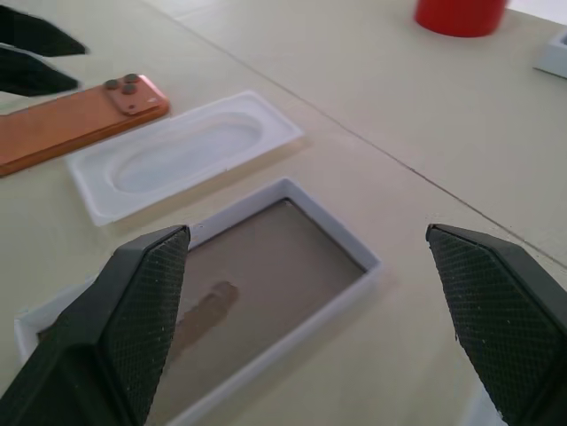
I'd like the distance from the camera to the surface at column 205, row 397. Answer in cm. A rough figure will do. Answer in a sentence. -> The depth of the surface at column 205, row 397 is 16 cm.
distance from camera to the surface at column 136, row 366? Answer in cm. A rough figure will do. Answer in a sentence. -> Looking through the camera, the surface at column 136, row 366 is about 7 cm away.
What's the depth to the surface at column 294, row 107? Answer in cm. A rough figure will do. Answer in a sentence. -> The surface at column 294, row 107 lies at roughly 34 cm from the camera.
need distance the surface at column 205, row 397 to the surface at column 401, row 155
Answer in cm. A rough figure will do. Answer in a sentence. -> The distance separating the surface at column 205, row 397 and the surface at column 401, row 155 is roughly 23 cm.
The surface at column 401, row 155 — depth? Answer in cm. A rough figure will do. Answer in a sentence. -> The surface at column 401, row 155 sits 29 cm from the camera.
